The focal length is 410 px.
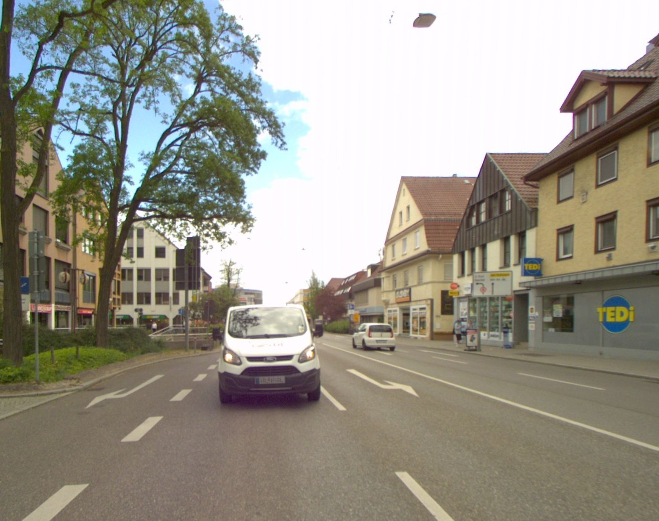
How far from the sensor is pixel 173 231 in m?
22.5

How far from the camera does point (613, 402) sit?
8.57 m

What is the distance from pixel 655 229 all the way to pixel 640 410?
11.4 metres

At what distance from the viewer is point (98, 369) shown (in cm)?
1217

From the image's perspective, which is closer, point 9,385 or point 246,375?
point 246,375

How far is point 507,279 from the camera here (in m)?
21.8

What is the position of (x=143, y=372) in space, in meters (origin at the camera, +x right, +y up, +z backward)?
(-6.62, -3.88, -13.27)

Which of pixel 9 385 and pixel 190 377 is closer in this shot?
pixel 9 385

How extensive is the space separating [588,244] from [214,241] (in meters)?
17.6

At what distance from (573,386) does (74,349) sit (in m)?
16.3

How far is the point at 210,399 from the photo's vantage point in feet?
28.1

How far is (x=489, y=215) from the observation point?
27535mm

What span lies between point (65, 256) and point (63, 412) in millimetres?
27287

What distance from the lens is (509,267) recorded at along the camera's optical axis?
25162 mm

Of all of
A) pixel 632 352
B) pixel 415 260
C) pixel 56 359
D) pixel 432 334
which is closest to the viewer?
pixel 56 359

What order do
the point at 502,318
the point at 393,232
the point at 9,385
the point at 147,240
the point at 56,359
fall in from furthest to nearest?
the point at 147,240, the point at 393,232, the point at 502,318, the point at 56,359, the point at 9,385

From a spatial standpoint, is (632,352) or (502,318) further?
(502,318)

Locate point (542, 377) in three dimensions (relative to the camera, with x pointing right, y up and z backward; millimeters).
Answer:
(5941, -3431, -12661)

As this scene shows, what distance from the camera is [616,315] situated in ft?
59.2

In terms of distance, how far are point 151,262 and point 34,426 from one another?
176ft

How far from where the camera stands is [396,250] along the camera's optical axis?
44.4 metres

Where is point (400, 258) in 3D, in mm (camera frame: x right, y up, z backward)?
(6457, -77, -43361)

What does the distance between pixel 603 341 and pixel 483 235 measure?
1095cm
